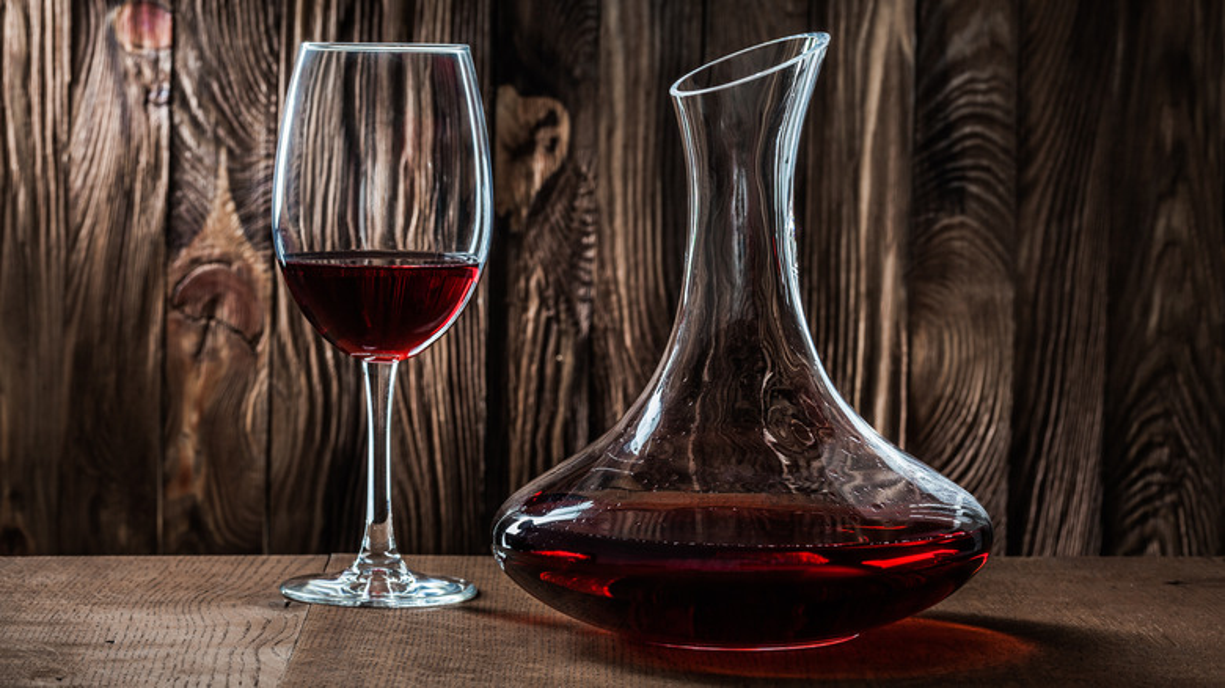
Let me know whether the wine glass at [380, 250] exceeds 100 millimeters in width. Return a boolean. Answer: False
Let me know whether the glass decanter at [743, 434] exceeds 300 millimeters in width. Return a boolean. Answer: False
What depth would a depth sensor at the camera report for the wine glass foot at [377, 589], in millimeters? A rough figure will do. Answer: The estimated depth of the wine glass foot at [377, 589] from the camera is 883 millimeters.
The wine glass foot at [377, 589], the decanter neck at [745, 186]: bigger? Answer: In reality, between the wine glass foot at [377, 589] and the decanter neck at [745, 186], the bigger object is the decanter neck.
